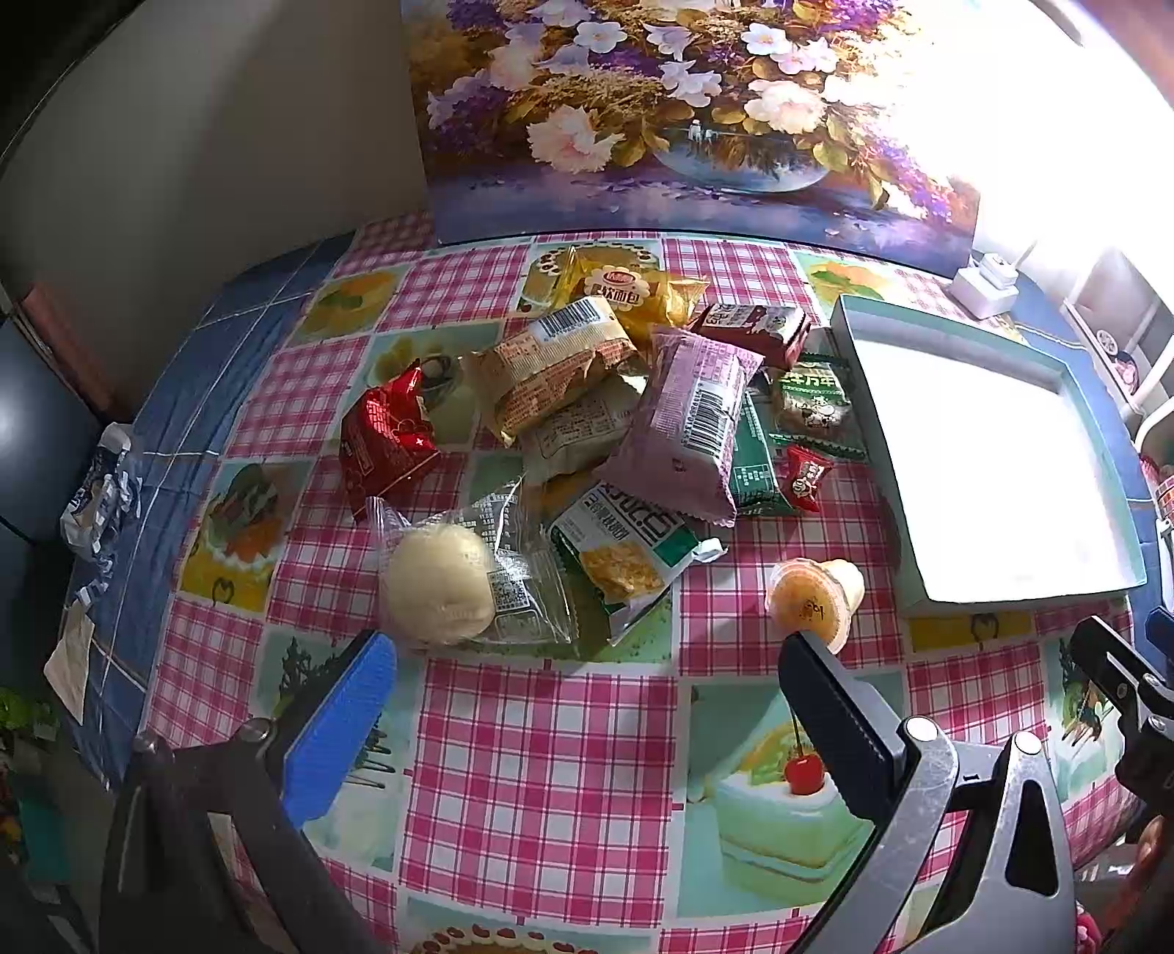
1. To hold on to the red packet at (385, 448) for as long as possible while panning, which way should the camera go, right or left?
left
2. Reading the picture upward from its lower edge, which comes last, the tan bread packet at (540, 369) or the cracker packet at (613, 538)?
the tan bread packet
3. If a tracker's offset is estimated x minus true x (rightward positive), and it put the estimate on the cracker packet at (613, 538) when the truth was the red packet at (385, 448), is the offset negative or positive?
positive
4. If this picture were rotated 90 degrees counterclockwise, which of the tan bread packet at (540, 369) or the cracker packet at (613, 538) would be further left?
the tan bread packet
